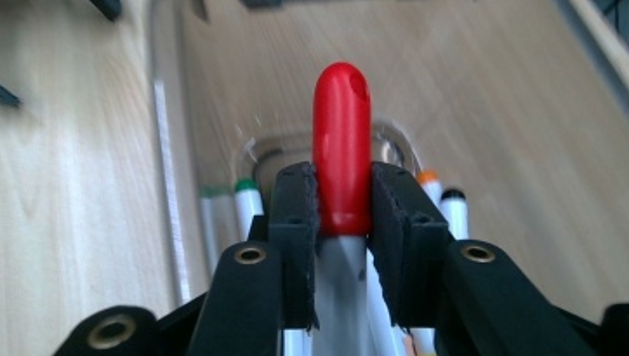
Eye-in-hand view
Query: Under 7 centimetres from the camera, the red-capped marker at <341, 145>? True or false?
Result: False
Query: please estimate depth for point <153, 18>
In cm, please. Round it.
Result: 28 centimetres
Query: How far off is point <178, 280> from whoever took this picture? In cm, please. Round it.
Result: 21 centimetres
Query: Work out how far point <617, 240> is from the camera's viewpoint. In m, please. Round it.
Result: 0.26 metres
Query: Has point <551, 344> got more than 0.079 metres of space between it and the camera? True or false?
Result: False
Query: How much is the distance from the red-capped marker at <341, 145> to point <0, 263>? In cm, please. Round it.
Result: 21 centimetres
